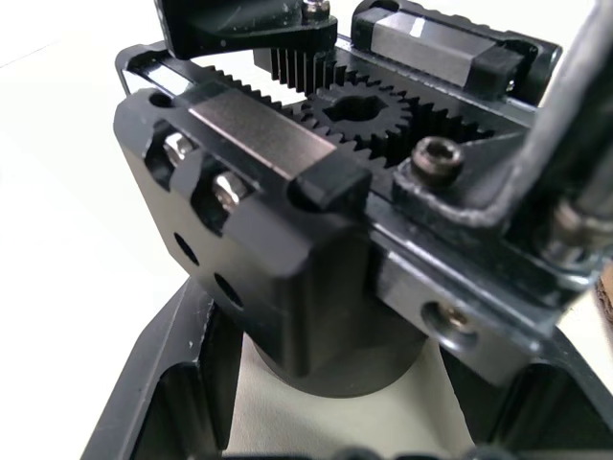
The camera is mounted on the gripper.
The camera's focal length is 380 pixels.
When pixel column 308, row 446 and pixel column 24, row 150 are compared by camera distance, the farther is pixel column 24, row 150.
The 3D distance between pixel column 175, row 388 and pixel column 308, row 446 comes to 1.6 in.
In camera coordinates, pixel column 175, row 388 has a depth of 2.3 in.
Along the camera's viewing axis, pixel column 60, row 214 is 4.9 in out.
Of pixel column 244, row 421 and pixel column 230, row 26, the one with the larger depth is pixel column 244, row 421.
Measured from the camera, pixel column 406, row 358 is 2.9 in away.
